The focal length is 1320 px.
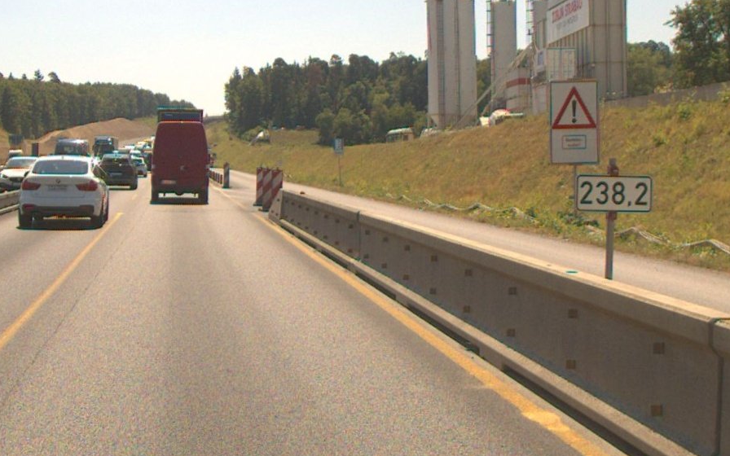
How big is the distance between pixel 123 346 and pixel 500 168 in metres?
43.2

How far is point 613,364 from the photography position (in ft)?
26.1

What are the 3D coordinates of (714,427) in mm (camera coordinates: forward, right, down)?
(6494, 1637, 895)

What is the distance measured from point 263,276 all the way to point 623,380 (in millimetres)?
9774

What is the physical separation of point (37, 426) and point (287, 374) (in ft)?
8.26

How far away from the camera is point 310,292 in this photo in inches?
596

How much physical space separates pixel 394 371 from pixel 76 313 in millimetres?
4274

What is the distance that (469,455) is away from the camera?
702 centimetres

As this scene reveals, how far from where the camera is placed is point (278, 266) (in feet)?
60.7

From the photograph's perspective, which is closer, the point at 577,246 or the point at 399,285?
the point at 399,285

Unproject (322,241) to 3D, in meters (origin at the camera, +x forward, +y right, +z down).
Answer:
(22.19, -0.73, 0.22)

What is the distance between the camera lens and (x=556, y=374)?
349 inches

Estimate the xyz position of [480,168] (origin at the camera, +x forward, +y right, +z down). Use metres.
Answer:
(56.30, 4.82, -2.42)

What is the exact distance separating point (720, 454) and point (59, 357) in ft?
17.6

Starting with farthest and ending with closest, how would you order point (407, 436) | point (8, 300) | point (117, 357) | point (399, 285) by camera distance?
point (399, 285) > point (8, 300) > point (117, 357) > point (407, 436)

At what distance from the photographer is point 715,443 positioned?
6.46m

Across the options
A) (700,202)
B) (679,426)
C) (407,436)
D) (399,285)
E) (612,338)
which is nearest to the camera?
(679,426)

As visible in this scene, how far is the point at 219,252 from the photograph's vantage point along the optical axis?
2068cm

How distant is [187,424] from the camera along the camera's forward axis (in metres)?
7.56

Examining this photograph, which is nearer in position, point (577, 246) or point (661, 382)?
point (661, 382)

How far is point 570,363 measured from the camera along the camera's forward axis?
28.3ft

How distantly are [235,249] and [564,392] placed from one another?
13.2 metres

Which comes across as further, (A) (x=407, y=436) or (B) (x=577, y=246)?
(B) (x=577, y=246)
